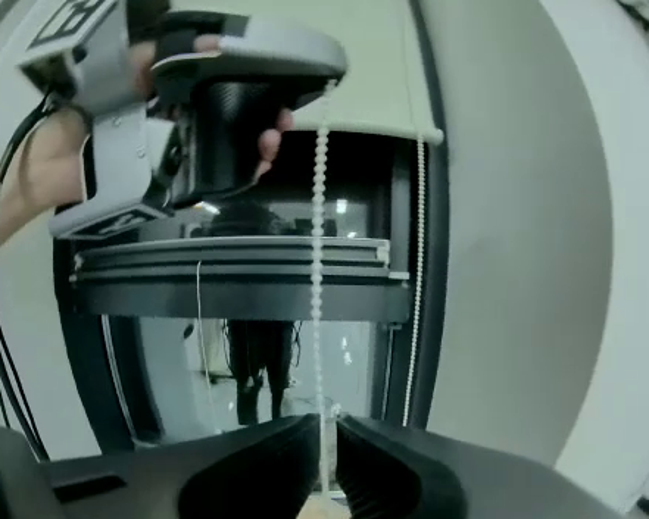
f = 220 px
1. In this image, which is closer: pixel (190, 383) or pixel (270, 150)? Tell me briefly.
Between pixel (190, 383) and pixel (270, 150), the one closer to the camera is pixel (270, 150).
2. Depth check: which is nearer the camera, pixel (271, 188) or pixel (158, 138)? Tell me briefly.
Measured from the camera, the closer of pixel (271, 188) and pixel (158, 138) is pixel (158, 138).
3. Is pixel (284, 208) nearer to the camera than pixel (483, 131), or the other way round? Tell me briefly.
Between pixel (284, 208) and pixel (483, 131), the nearer to the camera turns out to be pixel (483, 131).
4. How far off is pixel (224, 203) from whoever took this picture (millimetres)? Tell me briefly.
Pixel (224, 203) lies at roughly 366 mm from the camera.
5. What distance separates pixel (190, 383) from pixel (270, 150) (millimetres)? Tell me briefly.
A straight line from pixel (190, 383) to pixel (270, 150) would be 608 mm long.
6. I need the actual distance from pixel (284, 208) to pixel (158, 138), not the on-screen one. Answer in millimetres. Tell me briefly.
The distance from pixel (284, 208) to pixel (158, 138) is 281 mm.
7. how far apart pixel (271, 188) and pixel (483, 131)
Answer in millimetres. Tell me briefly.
The real-world distance between pixel (271, 188) and pixel (483, 131) is approximately 323 mm.
